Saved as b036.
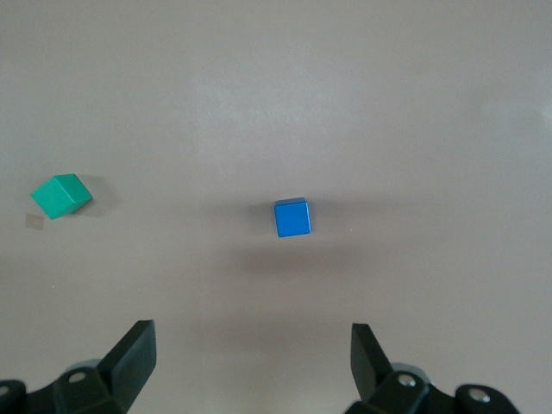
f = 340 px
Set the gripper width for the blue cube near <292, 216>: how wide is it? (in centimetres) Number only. 5.2
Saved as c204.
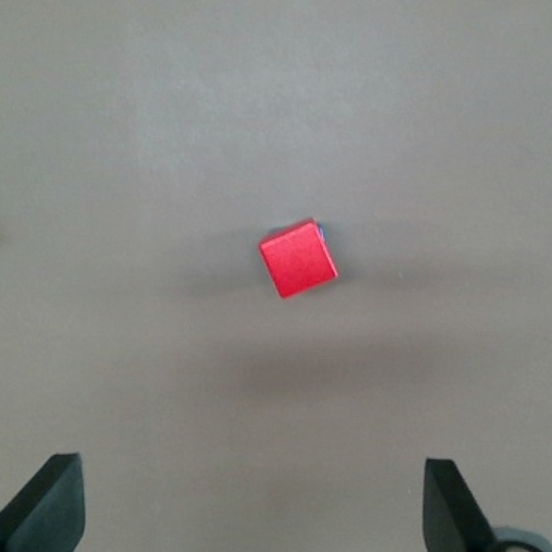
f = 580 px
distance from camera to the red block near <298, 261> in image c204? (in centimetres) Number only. 47.8
